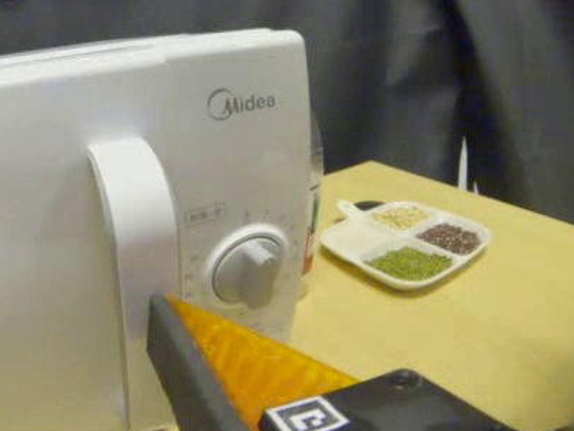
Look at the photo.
The range from the camera to the door handle at x=139, y=271 is 15.9 centimeters.
Depth-wise, of the surface at x=288, y=224 and the surface at x=317, y=115, the nearer is the surface at x=288, y=224.
The extra depth of the surface at x=12, y=413 over the surface at x=287, y=385 is 7.3 centimeters.
The estimated depth of the surface at x=10, y=128 from the camera is 13.9 centimeters.
In camera coordinates, the surface at x=239, y=222 has a depth of 21.6 centimeters.
